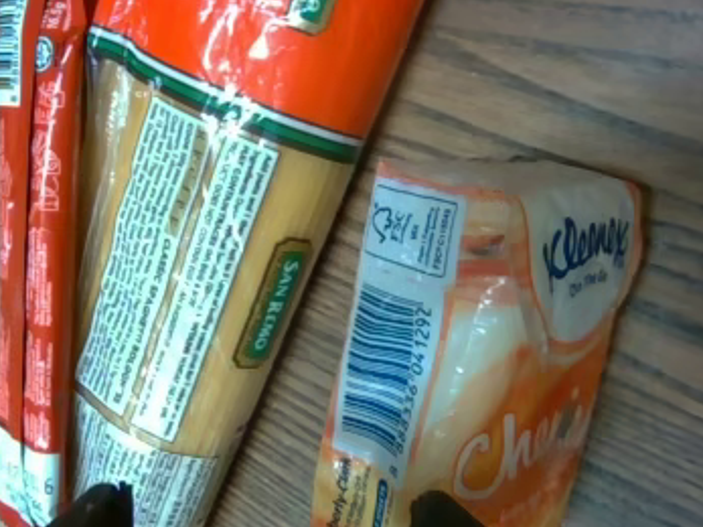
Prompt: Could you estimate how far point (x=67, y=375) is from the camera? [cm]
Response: 15.8 cm

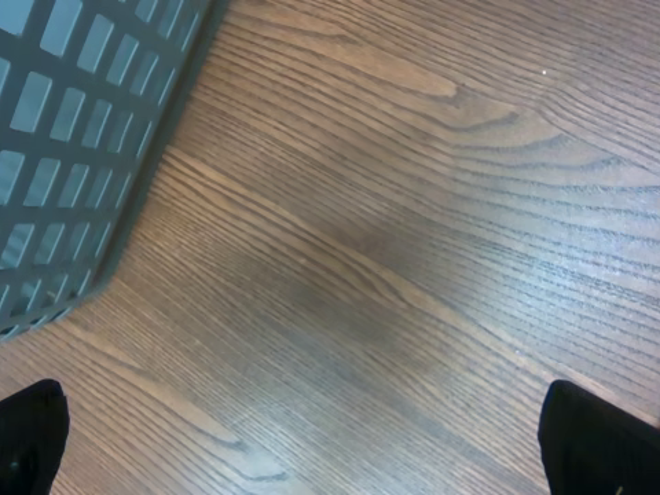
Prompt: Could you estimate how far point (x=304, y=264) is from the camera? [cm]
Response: 30.9 cm

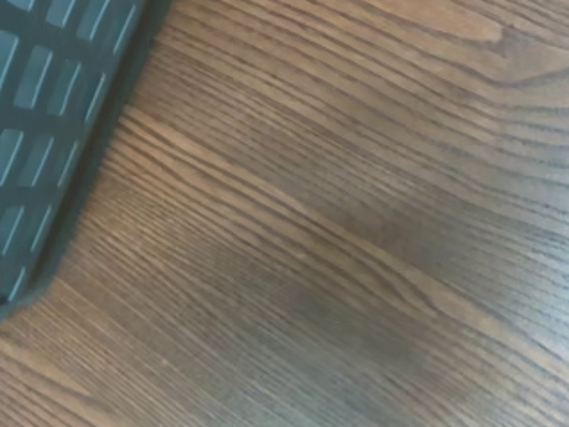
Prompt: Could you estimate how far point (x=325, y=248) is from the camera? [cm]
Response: 30.6 cm

